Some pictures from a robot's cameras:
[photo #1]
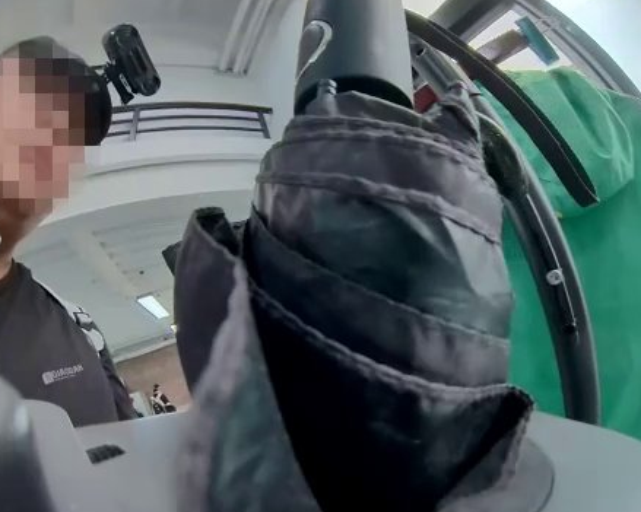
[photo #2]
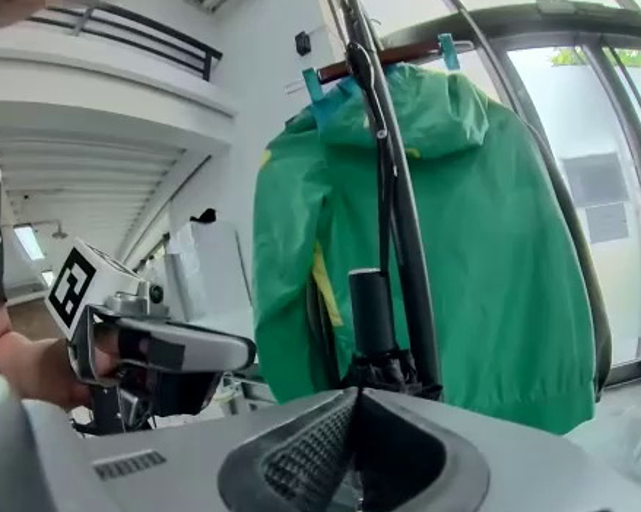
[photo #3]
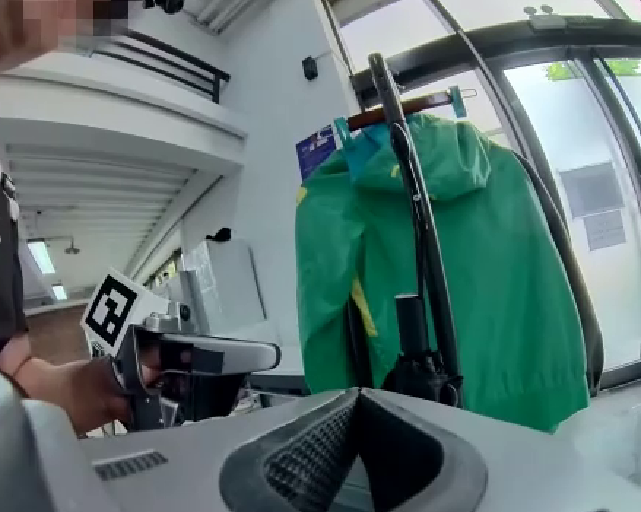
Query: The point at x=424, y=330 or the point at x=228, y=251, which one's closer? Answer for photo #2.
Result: point at x=424, y=330
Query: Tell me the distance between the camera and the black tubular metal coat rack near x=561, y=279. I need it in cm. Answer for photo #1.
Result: 6.3
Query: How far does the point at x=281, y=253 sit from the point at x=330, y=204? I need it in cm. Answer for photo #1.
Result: 2.2
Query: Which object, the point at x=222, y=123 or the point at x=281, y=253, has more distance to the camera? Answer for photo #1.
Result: point at x=222, y=123
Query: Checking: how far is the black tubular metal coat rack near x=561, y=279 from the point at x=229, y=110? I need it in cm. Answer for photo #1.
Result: 300.2
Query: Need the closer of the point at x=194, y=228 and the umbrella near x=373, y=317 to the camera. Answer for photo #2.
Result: umbrella near x=373, y=317
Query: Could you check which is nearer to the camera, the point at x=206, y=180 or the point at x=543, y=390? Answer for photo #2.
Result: point at x=543, y=390
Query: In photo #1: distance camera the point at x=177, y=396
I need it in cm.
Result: 279.2
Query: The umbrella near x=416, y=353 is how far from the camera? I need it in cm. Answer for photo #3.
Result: 20.5
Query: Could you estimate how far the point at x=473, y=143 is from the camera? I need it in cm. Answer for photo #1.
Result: 7.2
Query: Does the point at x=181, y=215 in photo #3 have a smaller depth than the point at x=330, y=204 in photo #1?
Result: no
